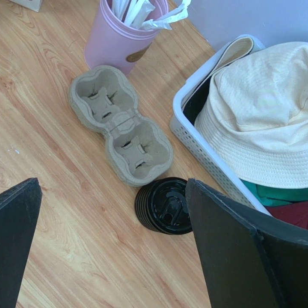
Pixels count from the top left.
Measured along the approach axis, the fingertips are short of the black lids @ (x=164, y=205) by 5.2 inches.
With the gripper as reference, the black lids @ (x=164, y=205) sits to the right.
